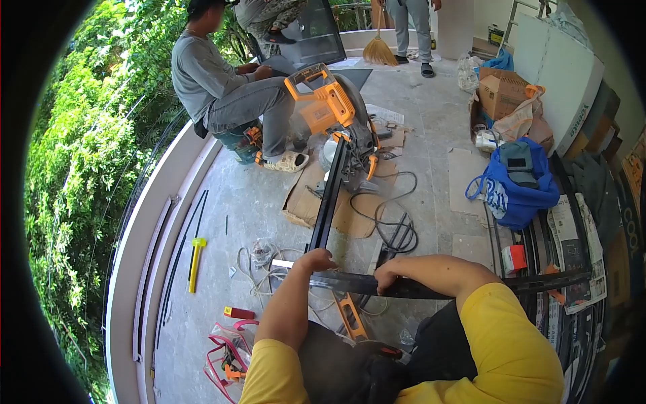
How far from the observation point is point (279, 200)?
0.989 m

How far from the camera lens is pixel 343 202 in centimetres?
89.4

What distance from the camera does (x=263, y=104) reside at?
741 mm

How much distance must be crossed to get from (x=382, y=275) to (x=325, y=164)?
0.620 metres

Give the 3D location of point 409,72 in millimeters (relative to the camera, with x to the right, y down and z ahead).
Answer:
(592, -1155, 1451)

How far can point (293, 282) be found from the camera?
1.366 ft

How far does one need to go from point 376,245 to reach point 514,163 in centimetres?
68.8

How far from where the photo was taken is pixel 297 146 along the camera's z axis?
1153mm

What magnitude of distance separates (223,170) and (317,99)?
92.7 centimetres

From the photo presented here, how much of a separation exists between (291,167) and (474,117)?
3.609ft

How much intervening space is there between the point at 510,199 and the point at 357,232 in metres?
0.646

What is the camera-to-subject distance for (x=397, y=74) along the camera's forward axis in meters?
1.462

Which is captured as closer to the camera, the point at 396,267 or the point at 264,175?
the point at 396,267

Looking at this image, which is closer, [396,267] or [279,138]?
[396,267]

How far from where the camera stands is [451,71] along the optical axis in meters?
1.374

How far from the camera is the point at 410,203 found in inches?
33.05

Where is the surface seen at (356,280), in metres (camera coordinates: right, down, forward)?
(0.049, 0.228, 0.605)

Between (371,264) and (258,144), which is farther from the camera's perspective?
(258,144)

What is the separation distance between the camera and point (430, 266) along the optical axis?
38.5 cm

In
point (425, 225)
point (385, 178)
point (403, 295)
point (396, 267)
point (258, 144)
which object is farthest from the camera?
point (258, 144)

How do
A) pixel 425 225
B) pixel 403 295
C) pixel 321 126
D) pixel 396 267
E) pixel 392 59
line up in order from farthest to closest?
pixel 392 59 > pixel 425 225 > pixel 321 126 > pixel 403 295 > pixel 396 267

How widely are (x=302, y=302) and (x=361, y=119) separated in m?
0.621

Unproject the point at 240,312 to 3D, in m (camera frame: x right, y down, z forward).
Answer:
(-0.350, 0.372, 0.590)
